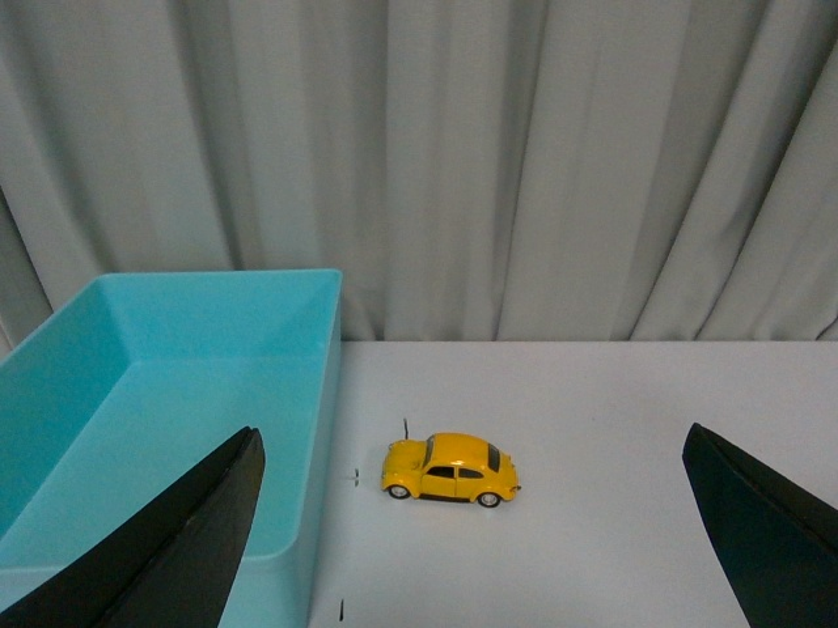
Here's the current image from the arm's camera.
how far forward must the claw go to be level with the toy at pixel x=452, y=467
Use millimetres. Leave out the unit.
204
